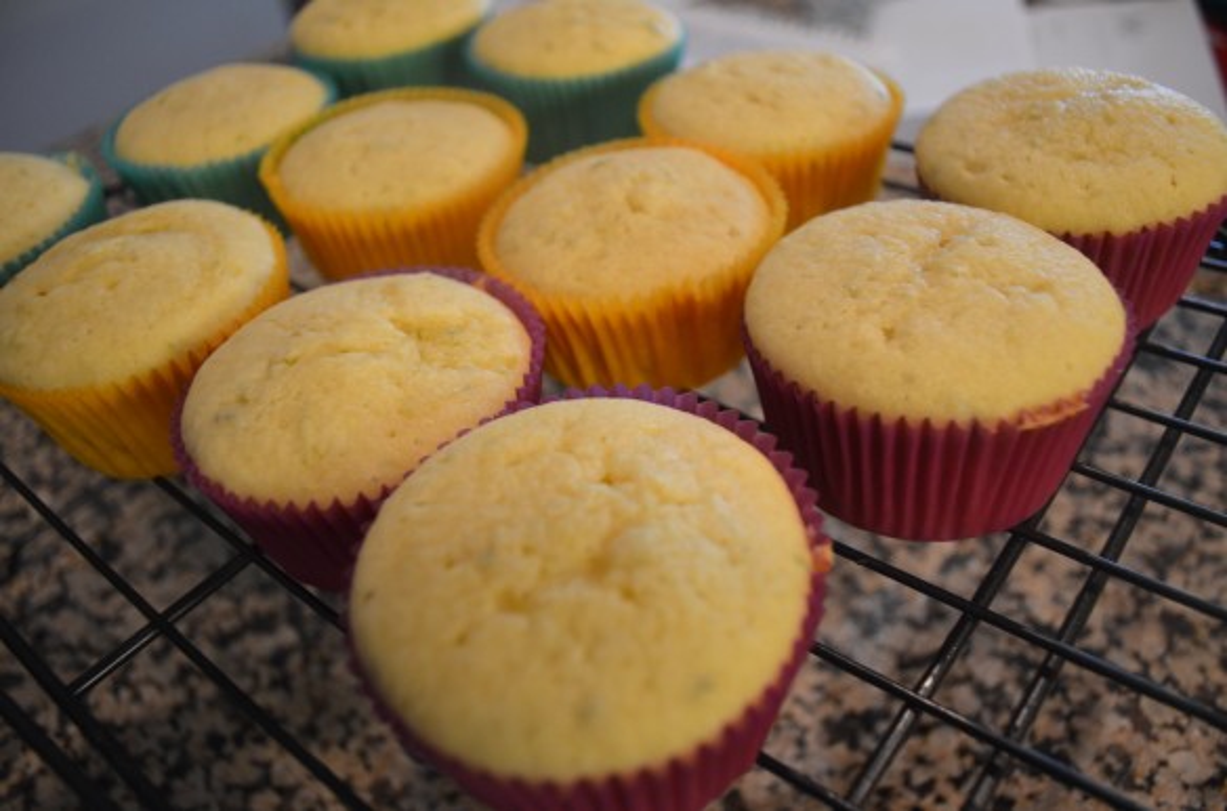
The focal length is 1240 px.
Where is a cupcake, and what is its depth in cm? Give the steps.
Location: (931, 364)
Edge pixels: (746, 330), (1108, 393)
Apparent span = √((1108 - 746)² + (393 - 330)²) = 367 px
Physical span ≈ 6.8 cm
Distance = focal length × physical span / apparent span = 1240 × 6.8 / 367 = 23.0 cm
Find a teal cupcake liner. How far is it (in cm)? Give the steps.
Location: (202, 175)
Edge pixels: (122, 179), (335, 99)
Apparent span = √((335 - 122)² + (179 - 99)²) = 228 px
Physical span ≈ 6.3 cm
Distance = focal length × physical span / apparent span = 1240 × 6.3 / 228 = 34.3 cm
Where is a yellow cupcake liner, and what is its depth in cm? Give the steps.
Location: (652, 318)
Edge pixels: (541, 314), (746, 286)
Apparent span = √((746 - 541)² + (314 - 286)²) = 207 px
Physical span ≈ 4.6 cm
Distance = focal length × physical span / apparent span = 1240 × 4.6 / 207 = 27.6 cm
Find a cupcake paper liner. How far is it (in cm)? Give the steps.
Location: (927, 459)
Edge pixels: (780, 442), (1070, 463)
Apparent span = √((1070 - 780)² + (463 - 442)²) = 291 px
Physical span ≈ 5.5 cm
Distance = focal length × physical span / apparent span = 1240 × 5.5 / 291 = 23.4 cm
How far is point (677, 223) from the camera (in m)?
0.27
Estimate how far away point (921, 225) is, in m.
0.24
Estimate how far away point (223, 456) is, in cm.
22.9
